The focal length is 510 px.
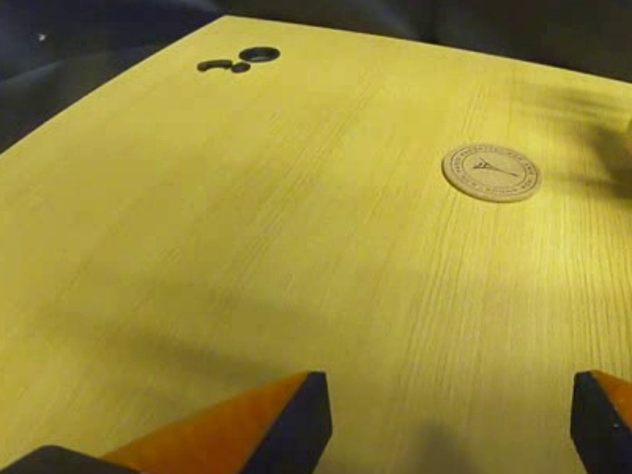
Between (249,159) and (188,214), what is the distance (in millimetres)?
88

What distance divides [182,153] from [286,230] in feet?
0.479

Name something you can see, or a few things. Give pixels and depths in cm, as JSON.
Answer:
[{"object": "round brown coaster", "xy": [490, 175], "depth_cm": 41.8}, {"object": "yellow wooden table", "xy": [334, 274], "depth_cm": 33.5}]

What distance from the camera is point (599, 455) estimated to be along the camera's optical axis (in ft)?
0.386

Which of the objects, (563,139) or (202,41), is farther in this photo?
(202,41)

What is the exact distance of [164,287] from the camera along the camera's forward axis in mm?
325

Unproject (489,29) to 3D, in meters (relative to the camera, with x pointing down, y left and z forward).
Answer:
(-0.311, -0.220, 0.582)

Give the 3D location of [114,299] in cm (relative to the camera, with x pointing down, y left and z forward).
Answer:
(5.1, 13.5, 31.6)

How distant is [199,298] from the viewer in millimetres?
319

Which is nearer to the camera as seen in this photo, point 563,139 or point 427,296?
point 427,296

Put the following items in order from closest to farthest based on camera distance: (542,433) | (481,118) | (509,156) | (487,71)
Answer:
(542,433)
(509,156)
(481,118)
(487,71)

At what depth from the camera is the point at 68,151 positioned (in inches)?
17.47

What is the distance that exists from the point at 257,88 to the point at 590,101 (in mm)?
406

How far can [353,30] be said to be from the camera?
65.8 centimetres

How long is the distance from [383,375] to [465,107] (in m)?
0.365

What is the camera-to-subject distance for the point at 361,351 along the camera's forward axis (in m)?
0.288

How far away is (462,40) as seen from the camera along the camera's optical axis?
2.006 feet

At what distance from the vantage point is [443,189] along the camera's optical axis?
0.405 meters
